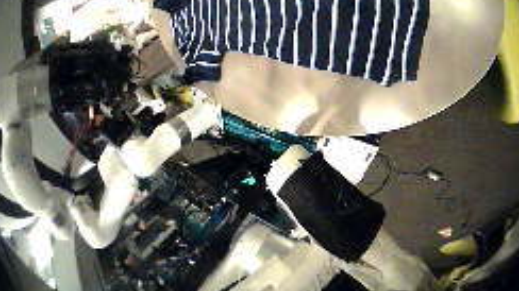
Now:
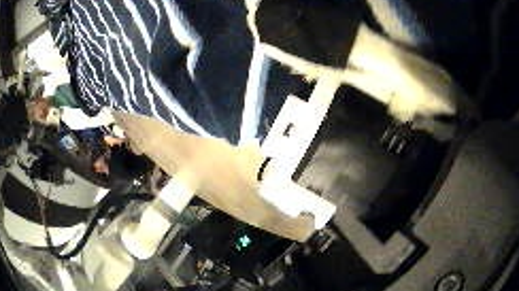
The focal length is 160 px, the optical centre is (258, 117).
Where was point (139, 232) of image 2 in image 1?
[146, 144]
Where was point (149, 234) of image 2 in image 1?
[157, 147]
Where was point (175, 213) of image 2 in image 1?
[189, 133]
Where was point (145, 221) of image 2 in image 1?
[157, 134]
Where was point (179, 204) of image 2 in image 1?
[196, 128]
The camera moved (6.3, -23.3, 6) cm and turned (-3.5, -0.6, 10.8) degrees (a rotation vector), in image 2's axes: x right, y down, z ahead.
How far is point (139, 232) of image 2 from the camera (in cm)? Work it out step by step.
In image 1: (146, 144)
Lens distortion: too large to triangulate
Estimated depth ~ 32.4 cm
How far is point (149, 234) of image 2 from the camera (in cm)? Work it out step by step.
In image 1: (157, 147)
Lens distortion: too large to triangulate
Estimated depth ~ 33.9 cm
